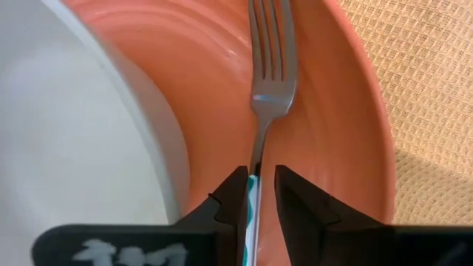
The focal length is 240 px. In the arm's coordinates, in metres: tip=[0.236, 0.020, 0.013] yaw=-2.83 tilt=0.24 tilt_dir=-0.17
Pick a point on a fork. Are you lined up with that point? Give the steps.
Fork: pixel (270, 66)
Where the gripper would land: (262, 168)
Error right in the image ≈ 0.002 m
Error up in the image ≈ 0.048 m
Image right, in the arm's axes = (cos(yaw), sin(yaw)) = (cos(-2.83), sin(-2.83)) = (-0.952, -0.307)
Image up, in the arm's axes = (-sin(yaw), cos(yaw)) = (0.307, -0.952)
Move = error right × image right + error up × image up = 0.002 × (-0.952, -0.307) + 0.048 × (0.307, -0.952) = (0.013, -0.046) m
Target = tip + move = (0.236, 0.020) + (0.013, -0.046) = (0.249, -0.026) m
Distance to move = √(0.013² + (-0.046)²) = 0.048 m
Lined up (within 0.02 m)? 0.048 ≥ 0.02, so no
